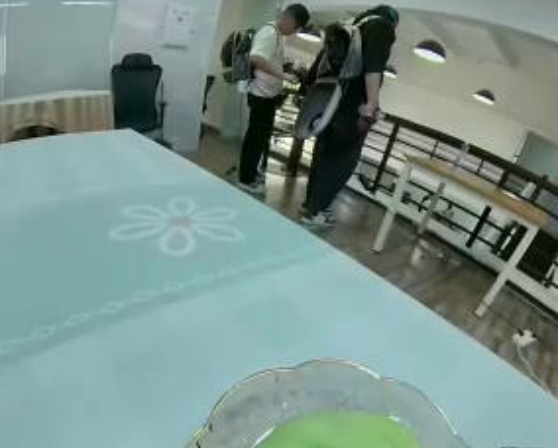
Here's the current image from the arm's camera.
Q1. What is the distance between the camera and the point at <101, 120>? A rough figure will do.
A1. Estimated at 250 cm.

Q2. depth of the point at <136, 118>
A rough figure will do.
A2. That's 313 cm.

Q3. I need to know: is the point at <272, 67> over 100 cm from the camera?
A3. yes

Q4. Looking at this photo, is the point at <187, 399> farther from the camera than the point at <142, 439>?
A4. yes

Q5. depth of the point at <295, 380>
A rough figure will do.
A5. The camera is 16 cm from the point at <295, 380>.

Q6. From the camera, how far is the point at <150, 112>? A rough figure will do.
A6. 319 cm, roughly.

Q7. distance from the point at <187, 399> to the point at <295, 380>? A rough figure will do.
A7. I'd say 7 cm.

